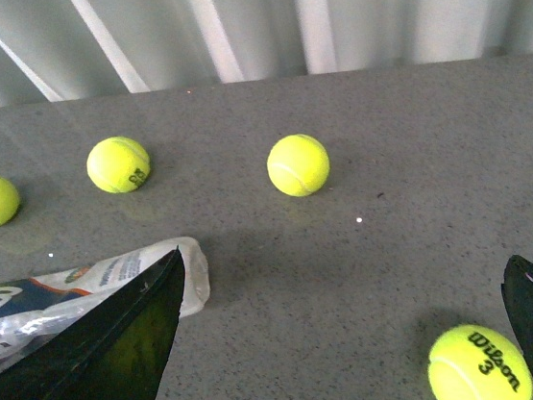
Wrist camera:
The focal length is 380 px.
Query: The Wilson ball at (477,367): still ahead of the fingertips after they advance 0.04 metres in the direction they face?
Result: Yes.
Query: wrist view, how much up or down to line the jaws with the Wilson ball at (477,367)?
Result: Down: 0.17 metres.
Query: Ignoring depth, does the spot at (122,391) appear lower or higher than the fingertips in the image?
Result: Lower.
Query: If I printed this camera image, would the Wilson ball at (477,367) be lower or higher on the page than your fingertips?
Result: Lower.
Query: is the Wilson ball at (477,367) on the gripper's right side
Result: Yes.
